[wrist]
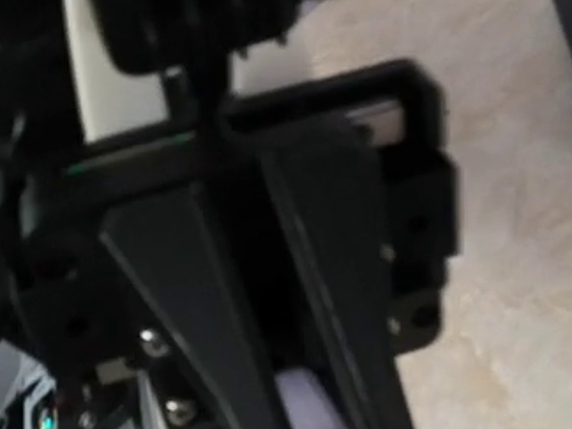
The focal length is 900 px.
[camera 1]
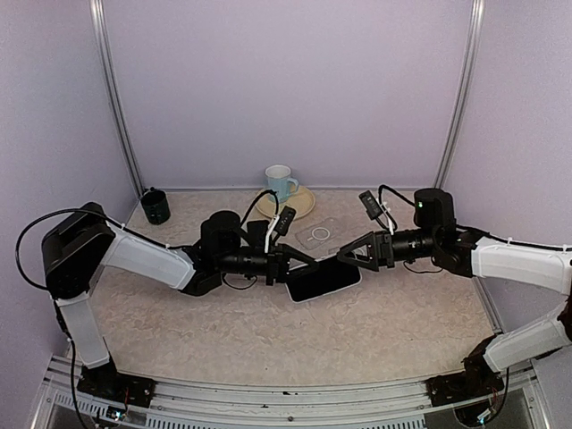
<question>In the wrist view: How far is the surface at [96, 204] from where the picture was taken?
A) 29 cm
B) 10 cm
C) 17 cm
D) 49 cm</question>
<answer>C</answer>
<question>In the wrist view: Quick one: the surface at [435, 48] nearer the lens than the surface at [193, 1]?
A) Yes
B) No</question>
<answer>B</answer>
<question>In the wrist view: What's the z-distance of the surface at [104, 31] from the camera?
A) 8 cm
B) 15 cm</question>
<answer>B</answer>
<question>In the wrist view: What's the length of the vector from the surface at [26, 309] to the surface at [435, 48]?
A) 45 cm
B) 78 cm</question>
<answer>A</answer>
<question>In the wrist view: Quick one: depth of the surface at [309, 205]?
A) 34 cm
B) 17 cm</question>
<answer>B</answer>
